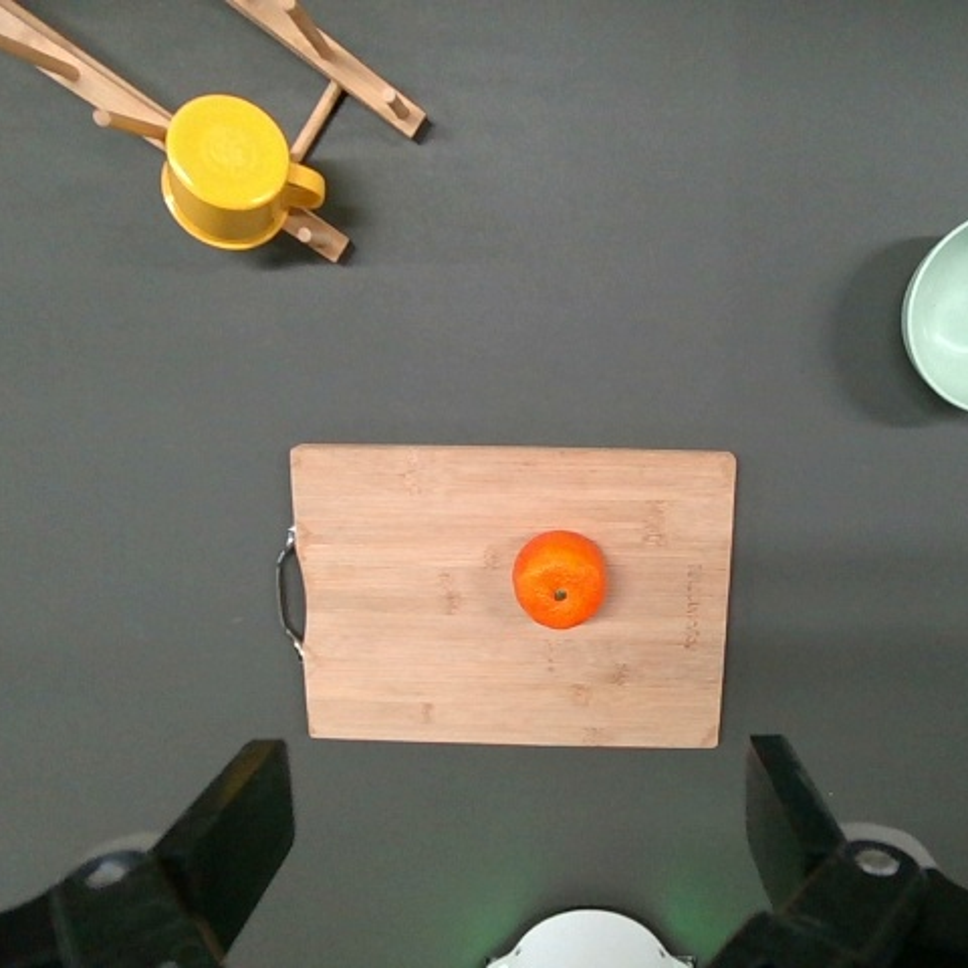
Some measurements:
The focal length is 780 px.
| fingertips to the orange at <557, 573> along approach axis | 37 cm. |
